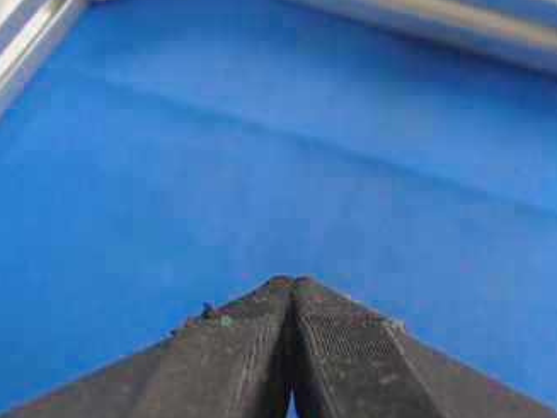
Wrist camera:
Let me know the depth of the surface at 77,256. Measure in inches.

I'd say 11.1 in.

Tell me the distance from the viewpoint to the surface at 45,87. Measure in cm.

It's roughly 32.4 cm from the lens.

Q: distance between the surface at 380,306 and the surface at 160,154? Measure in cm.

It comes to 7.8 cm.

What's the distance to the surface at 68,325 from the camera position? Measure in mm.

268 mm or so.

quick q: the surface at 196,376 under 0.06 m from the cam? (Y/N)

N

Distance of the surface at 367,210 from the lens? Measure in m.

About 0.299 m.

